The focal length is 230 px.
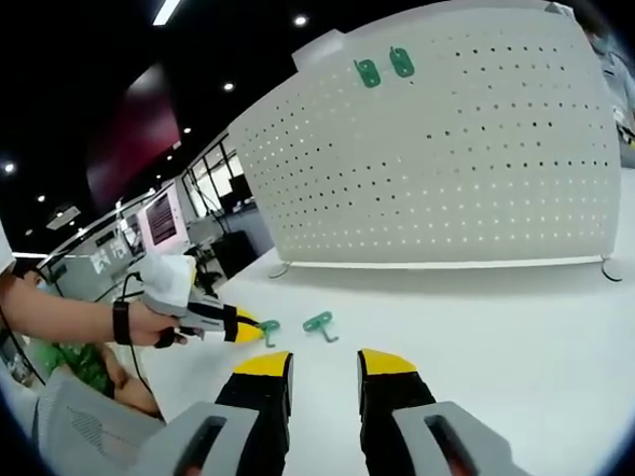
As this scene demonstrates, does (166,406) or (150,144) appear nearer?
(166,406)

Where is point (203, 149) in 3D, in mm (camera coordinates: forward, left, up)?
(4907, 2878, 2251)

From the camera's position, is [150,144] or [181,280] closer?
[181,280]

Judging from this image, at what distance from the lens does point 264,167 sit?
45.1 centimetres

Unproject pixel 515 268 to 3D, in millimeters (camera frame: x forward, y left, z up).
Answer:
(241, -295, -43)

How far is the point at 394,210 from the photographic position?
0.337 meters

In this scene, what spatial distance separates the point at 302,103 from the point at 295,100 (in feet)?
0.049

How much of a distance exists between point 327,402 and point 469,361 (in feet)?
0.499

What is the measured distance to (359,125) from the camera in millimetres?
302

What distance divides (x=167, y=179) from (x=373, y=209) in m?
6.626

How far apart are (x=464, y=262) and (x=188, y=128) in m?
5.153

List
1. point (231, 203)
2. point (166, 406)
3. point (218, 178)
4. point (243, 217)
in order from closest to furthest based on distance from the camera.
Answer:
point (166, 406) < point (243, 217) < point (231, 203) < point (218, 178)

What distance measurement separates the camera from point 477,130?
0.211 meters

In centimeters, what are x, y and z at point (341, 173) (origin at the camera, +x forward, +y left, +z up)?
(36.4, -3.9, 10.6)

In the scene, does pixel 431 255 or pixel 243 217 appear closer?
pixel 431 255

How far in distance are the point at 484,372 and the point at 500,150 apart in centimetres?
25.8

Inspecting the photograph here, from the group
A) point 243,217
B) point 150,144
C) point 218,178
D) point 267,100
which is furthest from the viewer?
point 218,178

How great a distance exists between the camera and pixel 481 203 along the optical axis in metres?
0.249

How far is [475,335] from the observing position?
0.621ft

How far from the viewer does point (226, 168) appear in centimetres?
482.1

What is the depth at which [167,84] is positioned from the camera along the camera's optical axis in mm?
458

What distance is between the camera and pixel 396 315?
27.7 centimetres

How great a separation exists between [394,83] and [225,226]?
9.379 feet
